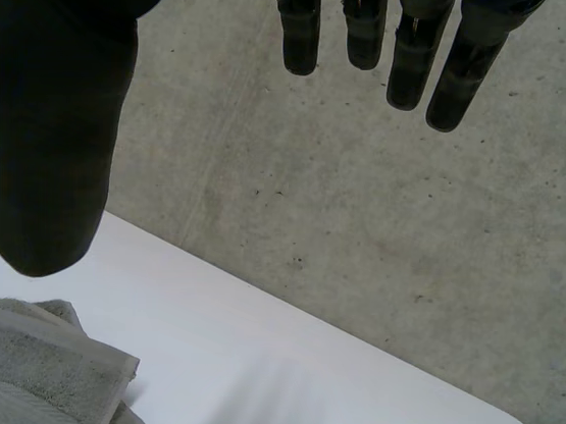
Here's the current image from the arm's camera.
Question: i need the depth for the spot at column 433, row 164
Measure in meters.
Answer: The spot at column 433, row 164 appears at a camera distance of 0.616 meters.

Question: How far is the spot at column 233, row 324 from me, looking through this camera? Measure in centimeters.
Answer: The spot at column 233, row 324 appears at a camera distance of 56.9 centimeters.

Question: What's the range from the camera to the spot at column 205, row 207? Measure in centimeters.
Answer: The distance from the camera to the spot at column 205, row 207 is 71.4 centimeters.

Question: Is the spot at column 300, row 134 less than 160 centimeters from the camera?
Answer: yep

